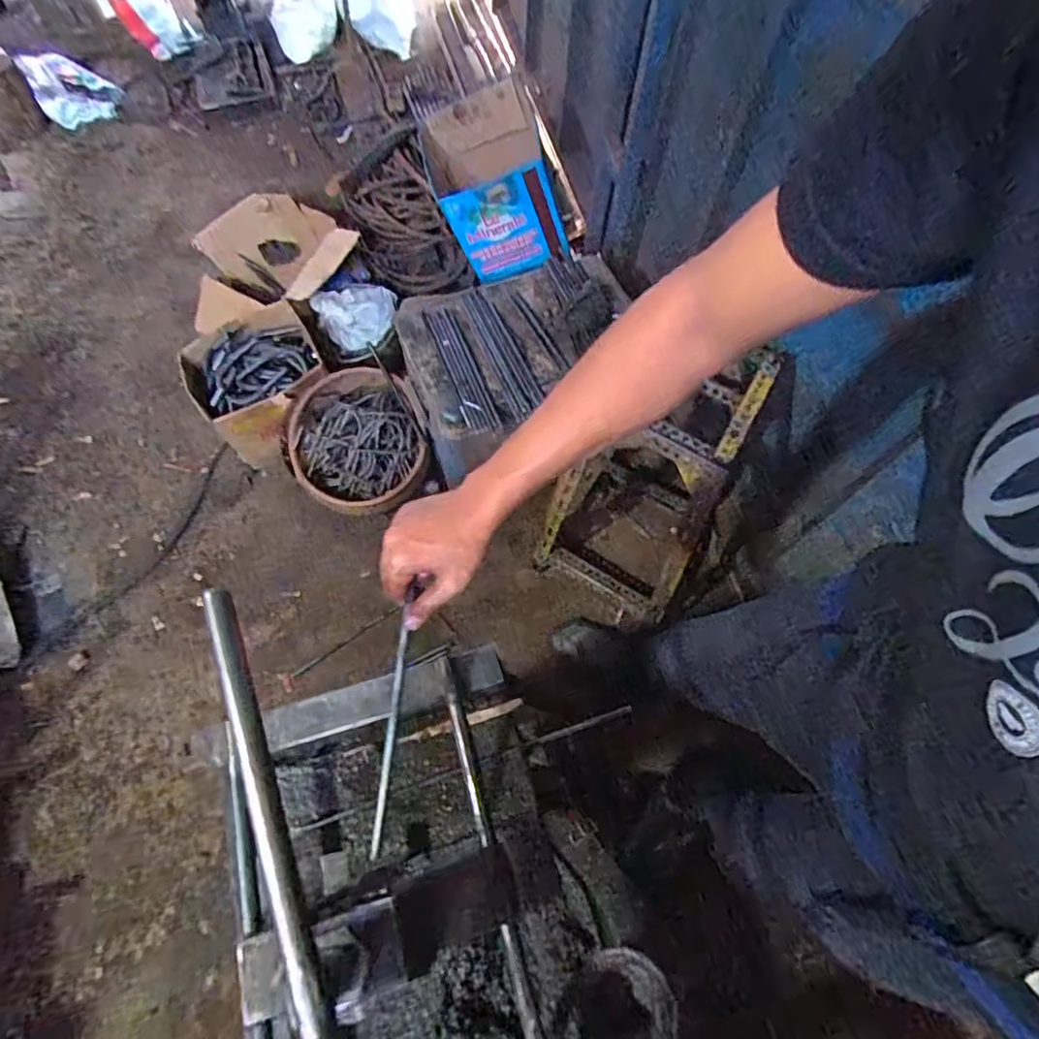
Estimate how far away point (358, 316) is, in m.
1.48
